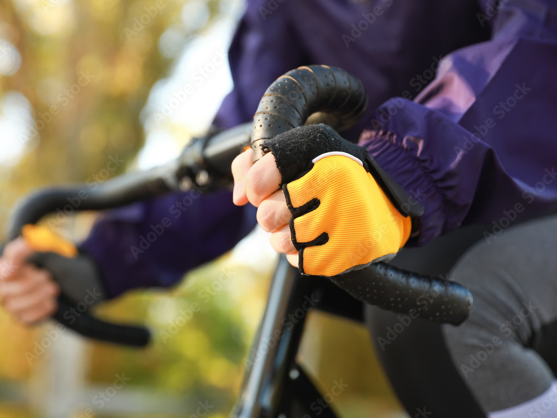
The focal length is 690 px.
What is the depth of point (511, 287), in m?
0.519
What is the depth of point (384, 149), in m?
0.490
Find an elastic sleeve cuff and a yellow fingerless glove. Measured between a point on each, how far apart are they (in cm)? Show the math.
Elastic sleeve cuff: pixel (410, 182), depth ~ 47.4 cm
Yellow fingerless glove: pixel (339, 202), depth ~ 39.2 cm
Difference across the image ~ 6.4 cm
Depth difference = 47.4 - 39.2 = 8.2 cm
Distance = sqrt(difference across the image**2 + depth difference**2) = sqrt(6.4**2 + 8.2**2) = 10.4 cm
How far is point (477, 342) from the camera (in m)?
0.513
